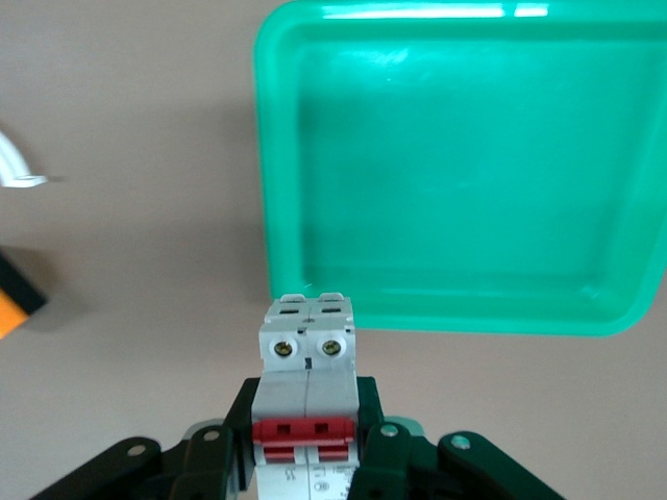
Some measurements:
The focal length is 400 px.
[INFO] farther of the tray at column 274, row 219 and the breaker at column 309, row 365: the tray
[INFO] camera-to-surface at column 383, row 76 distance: 0.310 metres
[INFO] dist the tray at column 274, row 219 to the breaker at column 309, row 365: 0.202 metres
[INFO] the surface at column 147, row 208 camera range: 0.370 metres
